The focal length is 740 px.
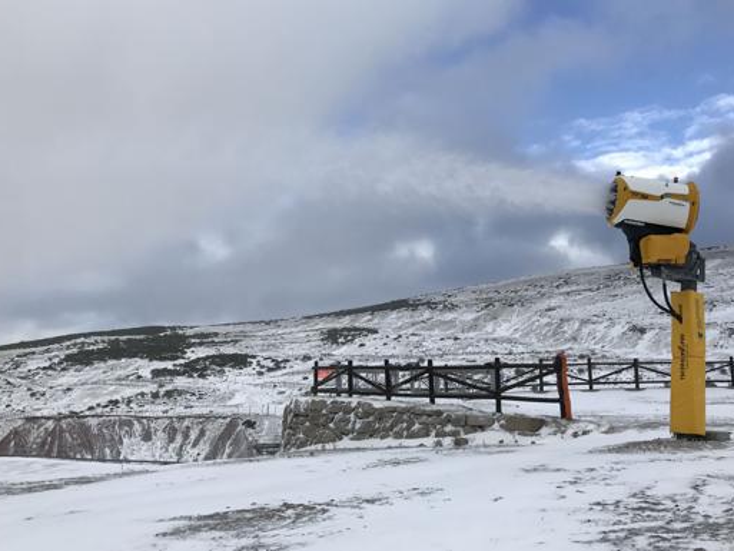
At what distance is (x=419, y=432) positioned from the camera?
1556 centimetres

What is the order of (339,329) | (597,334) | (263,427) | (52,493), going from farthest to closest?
1. (339,329)
2. (597,334)
3. (263,427)
4. (52,493)

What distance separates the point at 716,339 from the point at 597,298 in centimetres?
2243

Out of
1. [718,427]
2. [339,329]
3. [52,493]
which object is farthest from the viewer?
[339,329]

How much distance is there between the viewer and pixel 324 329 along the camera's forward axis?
2743 inches

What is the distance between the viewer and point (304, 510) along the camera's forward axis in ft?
24.4

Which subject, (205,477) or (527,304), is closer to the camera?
(205,477)

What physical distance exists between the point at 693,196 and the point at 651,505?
5623 mm

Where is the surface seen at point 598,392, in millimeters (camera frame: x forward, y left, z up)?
(25429, -8015, -4059)

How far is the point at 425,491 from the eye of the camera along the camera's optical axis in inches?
318

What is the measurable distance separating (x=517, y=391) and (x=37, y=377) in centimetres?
3396

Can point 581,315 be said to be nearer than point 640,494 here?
No

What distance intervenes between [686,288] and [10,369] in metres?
51.7

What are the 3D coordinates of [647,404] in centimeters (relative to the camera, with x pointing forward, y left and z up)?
(2020, -771, -354)

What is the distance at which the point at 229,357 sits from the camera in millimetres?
51108

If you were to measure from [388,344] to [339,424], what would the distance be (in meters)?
36.4

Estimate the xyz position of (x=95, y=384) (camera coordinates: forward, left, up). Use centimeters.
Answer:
(4221, 1535, -615)

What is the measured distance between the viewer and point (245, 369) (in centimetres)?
4537

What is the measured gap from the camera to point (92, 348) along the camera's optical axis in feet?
208

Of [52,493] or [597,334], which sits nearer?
[52,493]

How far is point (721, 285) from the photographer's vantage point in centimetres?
6271

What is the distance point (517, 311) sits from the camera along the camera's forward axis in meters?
65.1

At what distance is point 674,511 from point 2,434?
92.3ft
